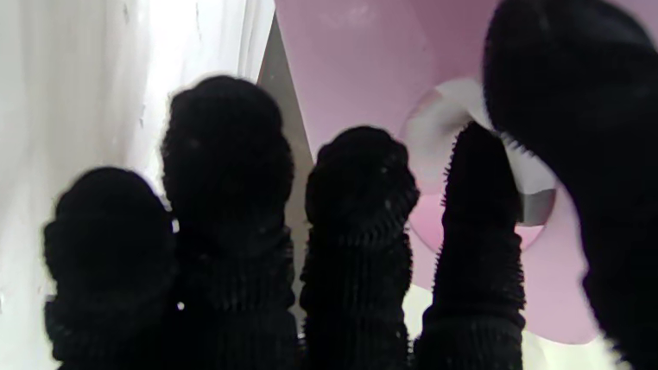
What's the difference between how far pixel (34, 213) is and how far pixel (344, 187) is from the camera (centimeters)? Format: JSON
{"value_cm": 9}
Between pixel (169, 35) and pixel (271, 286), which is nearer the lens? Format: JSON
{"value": "pixel (271, 286)"}
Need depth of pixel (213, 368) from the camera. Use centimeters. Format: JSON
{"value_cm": 8}
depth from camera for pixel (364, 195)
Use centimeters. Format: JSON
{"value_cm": 10}
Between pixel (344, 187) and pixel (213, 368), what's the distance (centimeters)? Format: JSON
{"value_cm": 4}
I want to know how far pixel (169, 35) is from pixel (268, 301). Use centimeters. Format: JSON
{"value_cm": 23}
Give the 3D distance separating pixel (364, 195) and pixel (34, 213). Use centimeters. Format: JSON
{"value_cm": 16}
